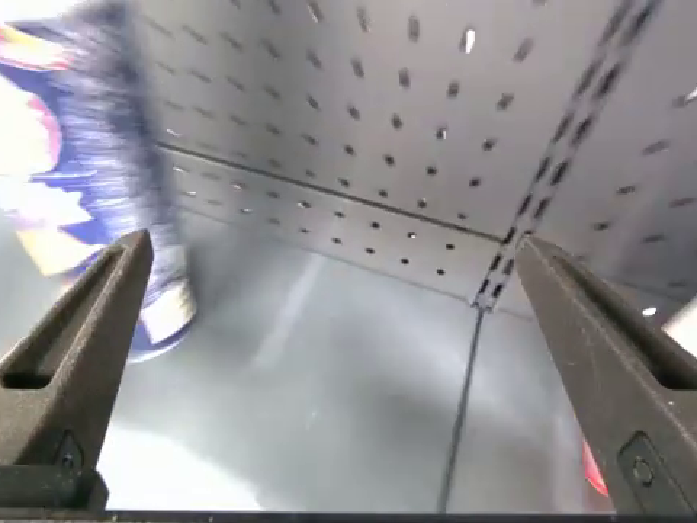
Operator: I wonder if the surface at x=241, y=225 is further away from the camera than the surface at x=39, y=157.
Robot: Yes
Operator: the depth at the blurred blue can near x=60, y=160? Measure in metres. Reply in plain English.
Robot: That's 0.175 meters.
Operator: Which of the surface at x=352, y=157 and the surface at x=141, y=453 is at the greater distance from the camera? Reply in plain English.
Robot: The surface at x=352, y=157, it's more distant.
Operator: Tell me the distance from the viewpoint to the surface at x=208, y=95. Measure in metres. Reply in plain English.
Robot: The camera is 0.289 meters from the surface at x=208, y=95.
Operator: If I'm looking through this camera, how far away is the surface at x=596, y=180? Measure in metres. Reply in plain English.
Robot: The surface at x=596, y=180 sits about 0.249 meters away.
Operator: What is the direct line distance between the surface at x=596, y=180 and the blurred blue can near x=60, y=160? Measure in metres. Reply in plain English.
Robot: About 0.247 meters, straight-line.
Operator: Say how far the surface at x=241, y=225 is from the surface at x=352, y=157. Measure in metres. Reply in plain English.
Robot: Somewhere around 0.112 meters.
